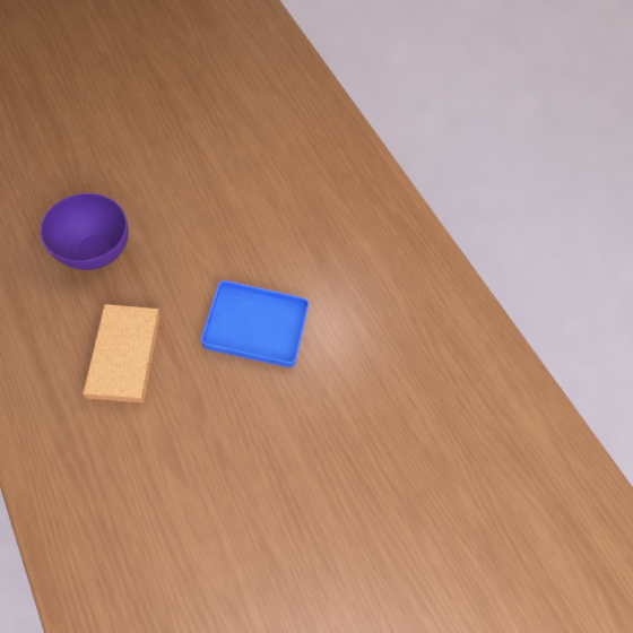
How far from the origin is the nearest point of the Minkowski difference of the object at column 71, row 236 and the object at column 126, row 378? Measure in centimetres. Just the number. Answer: 6
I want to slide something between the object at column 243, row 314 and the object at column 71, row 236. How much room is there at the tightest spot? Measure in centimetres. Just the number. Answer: 15
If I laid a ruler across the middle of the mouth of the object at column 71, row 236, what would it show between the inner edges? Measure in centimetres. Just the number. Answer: 12
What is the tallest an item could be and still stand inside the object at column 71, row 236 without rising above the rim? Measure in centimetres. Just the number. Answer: 6
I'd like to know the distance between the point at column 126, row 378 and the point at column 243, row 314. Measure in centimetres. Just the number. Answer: 19
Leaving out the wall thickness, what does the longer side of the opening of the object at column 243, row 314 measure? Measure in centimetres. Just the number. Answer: 14
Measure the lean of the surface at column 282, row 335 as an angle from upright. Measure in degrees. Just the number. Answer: 90
